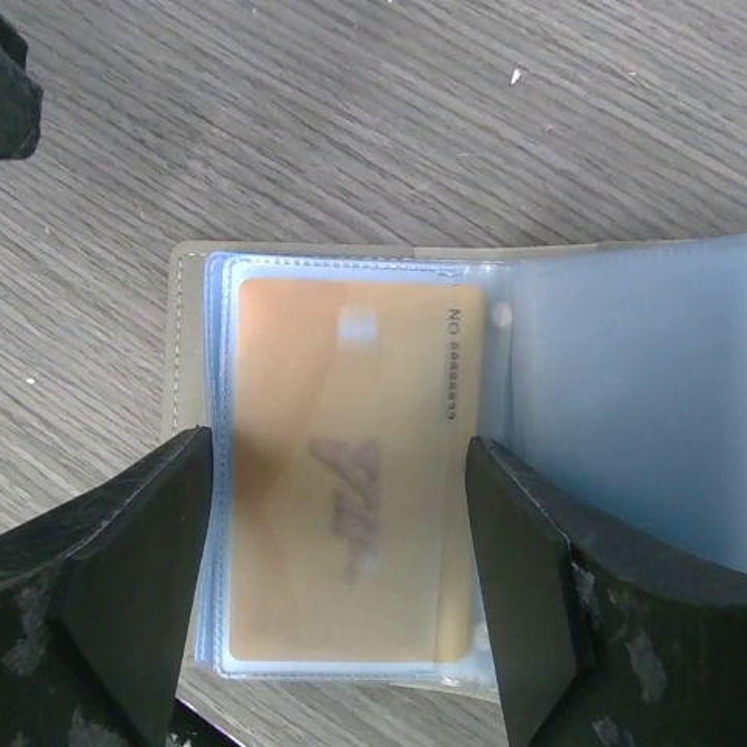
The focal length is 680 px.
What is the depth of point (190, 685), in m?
0.17
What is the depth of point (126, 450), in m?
0.17
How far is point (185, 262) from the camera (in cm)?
16.6
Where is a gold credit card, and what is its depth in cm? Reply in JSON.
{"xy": [360, 350], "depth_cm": 14.8}
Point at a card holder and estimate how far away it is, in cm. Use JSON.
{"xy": [598, 358], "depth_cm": 11.9}
